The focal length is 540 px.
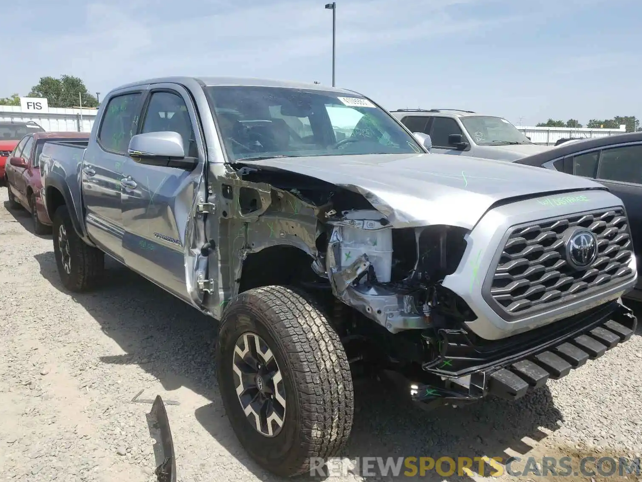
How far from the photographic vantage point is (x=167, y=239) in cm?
348

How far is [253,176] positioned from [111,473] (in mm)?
1676

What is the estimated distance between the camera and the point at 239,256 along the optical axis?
3.07 meters

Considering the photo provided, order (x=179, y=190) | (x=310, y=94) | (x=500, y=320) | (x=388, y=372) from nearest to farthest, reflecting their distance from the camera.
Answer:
(x=500, y=320) → (x=388, y=372) → (x=179, y=190) → (x=310, y=94)

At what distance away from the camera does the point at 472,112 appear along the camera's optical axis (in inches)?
397

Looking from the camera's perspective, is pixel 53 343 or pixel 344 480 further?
pixel 53 343

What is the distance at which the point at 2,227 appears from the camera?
9443 mm

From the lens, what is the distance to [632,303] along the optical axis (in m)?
4.73

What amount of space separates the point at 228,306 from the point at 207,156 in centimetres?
93

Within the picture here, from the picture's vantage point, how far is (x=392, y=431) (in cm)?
305

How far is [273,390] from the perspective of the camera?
100 inches

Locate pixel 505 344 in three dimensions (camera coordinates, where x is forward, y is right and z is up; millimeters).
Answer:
(2391, 818, -457)

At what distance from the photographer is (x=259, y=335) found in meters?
2.56

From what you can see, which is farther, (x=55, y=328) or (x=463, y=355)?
(x=55, y=328)

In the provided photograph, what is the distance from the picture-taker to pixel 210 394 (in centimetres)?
345

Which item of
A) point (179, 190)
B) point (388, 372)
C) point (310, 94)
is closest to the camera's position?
point (388, 372)

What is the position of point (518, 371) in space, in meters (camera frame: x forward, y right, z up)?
(2.29, 0.84, -0.55)

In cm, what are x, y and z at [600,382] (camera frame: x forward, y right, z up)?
(362, 187, -95)

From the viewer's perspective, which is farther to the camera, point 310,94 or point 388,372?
point 310,94

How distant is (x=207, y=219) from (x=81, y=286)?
2.83 meters

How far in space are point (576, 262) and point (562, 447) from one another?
1.12 meters

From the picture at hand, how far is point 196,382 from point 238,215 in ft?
4.36

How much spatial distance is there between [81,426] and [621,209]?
3.19 meters
